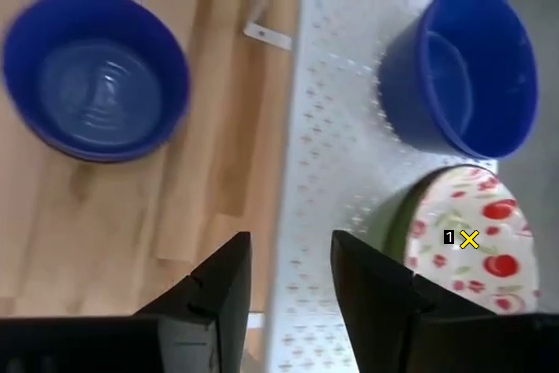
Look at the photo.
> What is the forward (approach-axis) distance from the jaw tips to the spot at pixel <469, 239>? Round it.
4 inches.
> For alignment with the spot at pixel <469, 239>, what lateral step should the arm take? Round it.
5 inches to the right.
